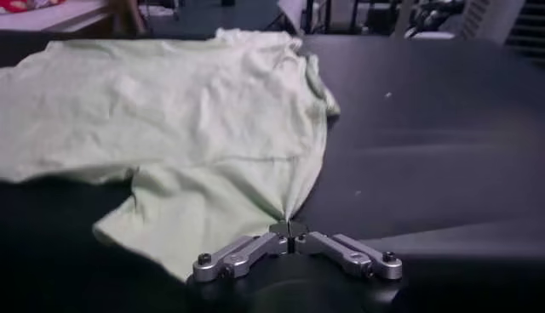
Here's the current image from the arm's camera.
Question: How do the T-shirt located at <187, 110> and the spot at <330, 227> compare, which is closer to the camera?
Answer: the spot at <330, 227>

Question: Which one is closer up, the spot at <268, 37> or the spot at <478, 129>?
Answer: the spot at <478, 129>

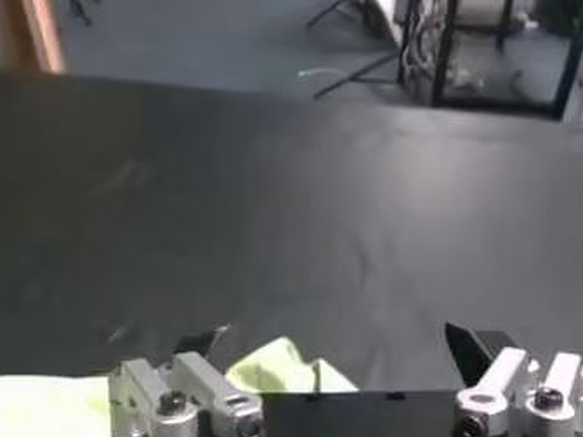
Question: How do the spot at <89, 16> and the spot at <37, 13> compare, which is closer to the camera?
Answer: the spot at <37, 13>

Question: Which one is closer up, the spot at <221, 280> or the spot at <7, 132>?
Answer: the spot at <221, 280>

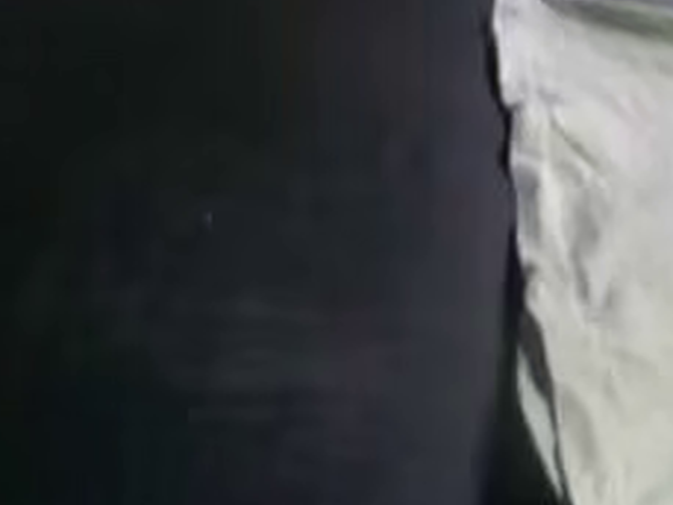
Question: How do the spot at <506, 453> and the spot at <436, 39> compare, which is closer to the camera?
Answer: the spot at <506, 453>

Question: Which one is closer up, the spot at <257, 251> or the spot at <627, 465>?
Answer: the spot at <627, 465>

